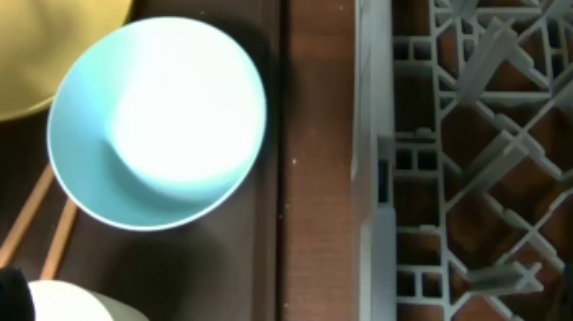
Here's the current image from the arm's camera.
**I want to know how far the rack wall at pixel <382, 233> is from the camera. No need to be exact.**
About 207 mm.

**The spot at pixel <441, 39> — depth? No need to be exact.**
About 314 mm.

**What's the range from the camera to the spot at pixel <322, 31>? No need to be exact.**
About 337 mm.

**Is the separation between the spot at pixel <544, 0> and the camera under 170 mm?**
No.

